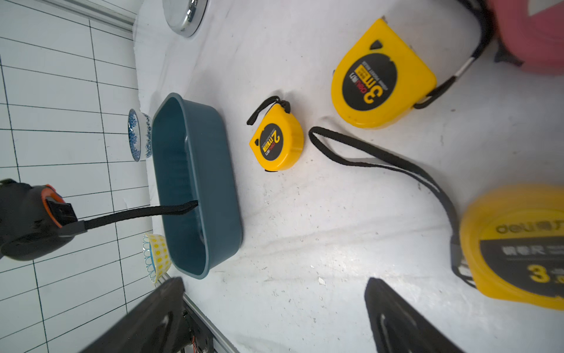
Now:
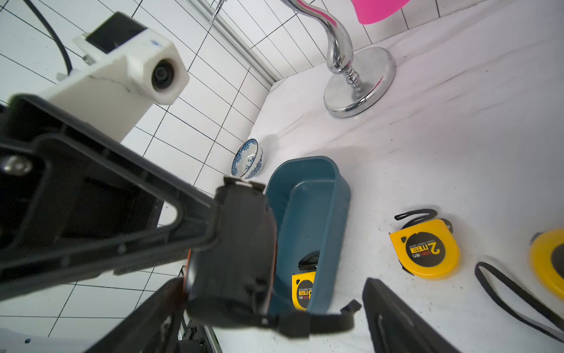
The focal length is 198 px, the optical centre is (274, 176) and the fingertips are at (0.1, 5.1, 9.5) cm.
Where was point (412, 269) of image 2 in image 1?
[268, 167]
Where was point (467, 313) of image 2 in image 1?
[319, 180]
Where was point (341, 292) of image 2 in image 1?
[246, 217]
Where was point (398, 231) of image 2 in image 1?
[253, 135]
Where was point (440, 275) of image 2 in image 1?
[287, 159]
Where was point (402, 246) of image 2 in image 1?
[258, 149]
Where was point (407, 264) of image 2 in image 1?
[265, 164]
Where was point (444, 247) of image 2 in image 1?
[281, 131]
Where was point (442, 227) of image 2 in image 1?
[278, 112]
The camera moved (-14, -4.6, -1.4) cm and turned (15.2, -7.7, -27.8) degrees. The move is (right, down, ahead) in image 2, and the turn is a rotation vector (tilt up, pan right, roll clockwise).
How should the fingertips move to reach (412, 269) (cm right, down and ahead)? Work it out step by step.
Same point in image 1: (268, 167)
Lens distortion: small
With the camera's turn undone = (268, 167) rotated by (-15.2, 7.7, 27.8) degrees = (286, 223)
Disparity in x = 286 - 412 = -126 px
Pixels from centre = 286 - 274 = 12 px
Depth = (focal length * move right - pixels from centre * move ahead) / disparity = (198 * (-14) - 12 * (-1.4)) / (-126) = (-2772 - (-16.8)) / (-126) = -2755.2 / (-126) = 21.9 cm
Right of the camera ≈ 15.3 cm
Down from the camera ≈ 9.6 cm
From the fingertips = (right, down, depth) - fingertips = (15.3, 9.6, 21.9) - (0.1, 5.1, 9.5) = (15.2, 4.5, 12.4) cm
Between the fingers? no
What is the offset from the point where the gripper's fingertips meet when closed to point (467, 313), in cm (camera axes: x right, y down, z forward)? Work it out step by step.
Same point in image 1: (319, 180)
Lens distortion: small
With the camera's turn undone = (319, 180) rotated by (-15.2, 7.7, 27.8) degrees = (329, 263)
Disparity in x = 329 - 467 = -138 px
Pixels from centre = 329 - 274 = 55 px
Depth = (focal length * move right - pixels from centre * move ahead) / disparity = (198 * (-14) - 55 * (-1.4)) / (-138) = (-2772 - (-77)) / (-138) = -2695 / (-138) = 19.5 cm
Right of the camera ≈ 19.1 cm
Down from the camera ≈ 12.6 cm
From the fingertips = (right, down, depth) - fingertips = (19.1, 12.6, 19.5) - (0.1, 5.1, 9.5) = (19.0, 7.5, 10.0) cm
Between the fingers? no
